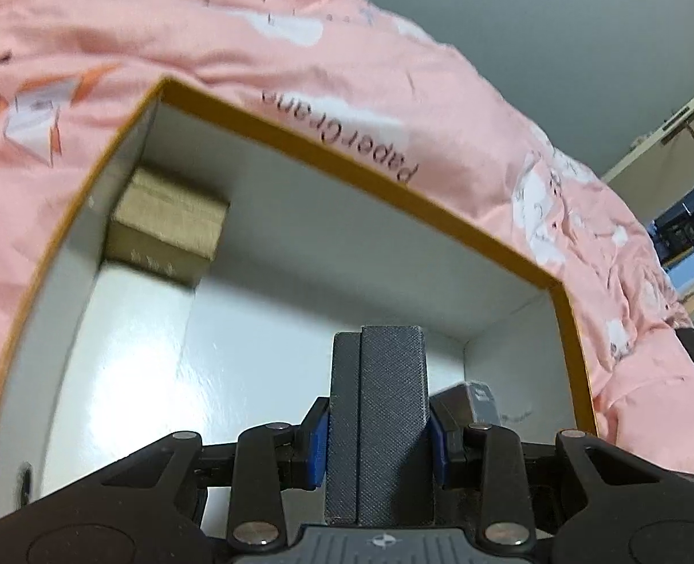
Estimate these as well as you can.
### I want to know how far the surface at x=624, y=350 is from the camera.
Estimated at 0.528 metres.

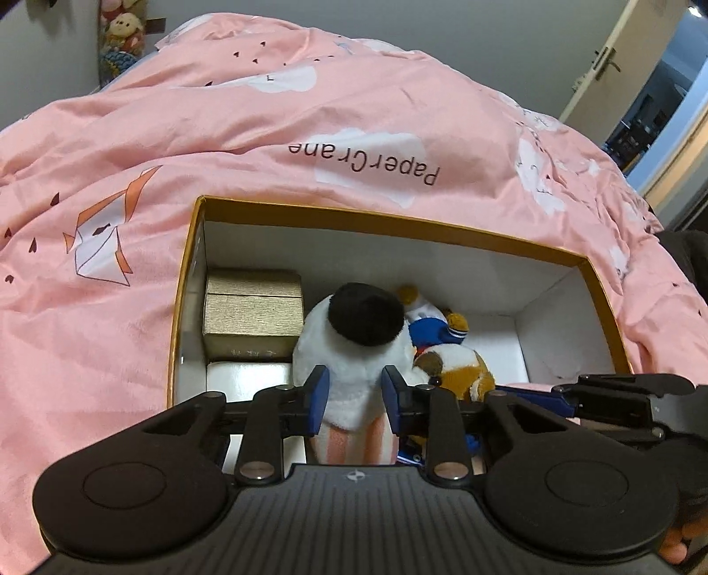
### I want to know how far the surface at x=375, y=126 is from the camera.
Estimated at 0.344 metres.

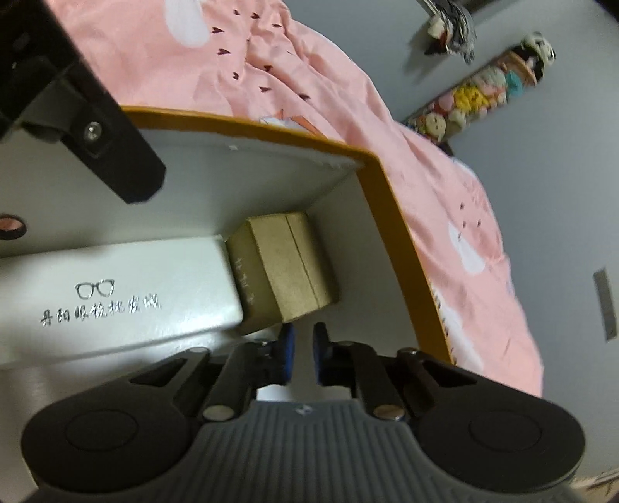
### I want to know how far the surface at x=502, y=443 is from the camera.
Estimated at 0.038 metres.

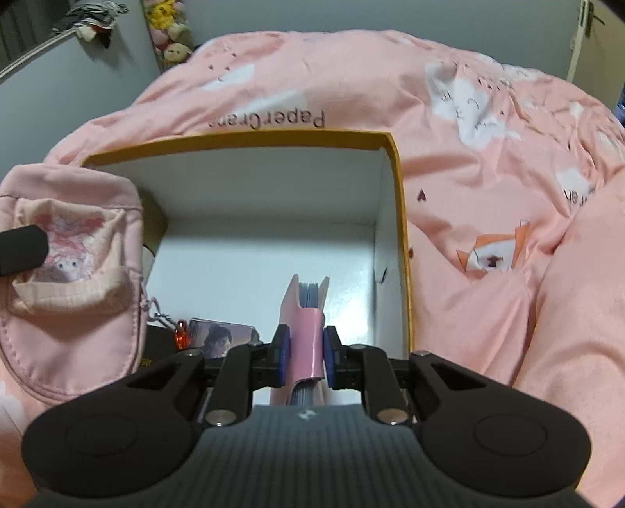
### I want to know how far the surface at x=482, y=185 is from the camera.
Estimated at 0.303 metres.

